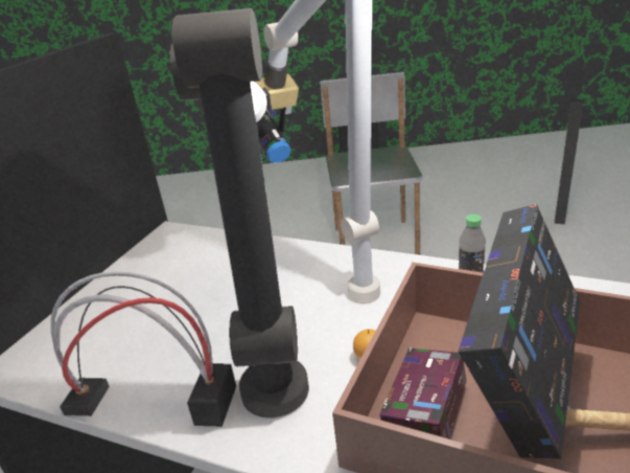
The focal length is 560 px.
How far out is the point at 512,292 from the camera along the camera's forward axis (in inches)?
28.23

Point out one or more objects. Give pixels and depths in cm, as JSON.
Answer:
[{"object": "box", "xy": [525, 334], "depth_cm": 71.2}, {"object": "jar", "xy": [272, 139], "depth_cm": 141.1}, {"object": "bottle", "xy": [472, 245], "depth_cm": 113.0}]

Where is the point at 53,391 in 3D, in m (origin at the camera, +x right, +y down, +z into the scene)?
(-0.489, 0.291, 1.056)

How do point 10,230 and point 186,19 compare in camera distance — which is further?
point 10,230

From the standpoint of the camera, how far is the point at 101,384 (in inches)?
40.33

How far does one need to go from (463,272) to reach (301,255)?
456mm

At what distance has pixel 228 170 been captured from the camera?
0.785 m

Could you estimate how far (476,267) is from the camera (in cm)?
115.7

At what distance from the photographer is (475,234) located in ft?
3.694

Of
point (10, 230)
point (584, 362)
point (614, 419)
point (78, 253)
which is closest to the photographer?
point (614, 419)

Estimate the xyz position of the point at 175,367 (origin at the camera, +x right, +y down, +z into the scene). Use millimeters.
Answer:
(-269, 252, 1078)

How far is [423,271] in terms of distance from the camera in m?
1.080

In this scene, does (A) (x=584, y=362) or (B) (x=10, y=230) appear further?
(B) (x=10, y=230)

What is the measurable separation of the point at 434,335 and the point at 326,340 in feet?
0.690

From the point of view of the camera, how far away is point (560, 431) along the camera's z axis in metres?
0.736

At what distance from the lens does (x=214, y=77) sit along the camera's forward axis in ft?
2.421

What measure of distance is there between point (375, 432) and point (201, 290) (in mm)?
643

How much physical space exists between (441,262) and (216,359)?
556 millimetres
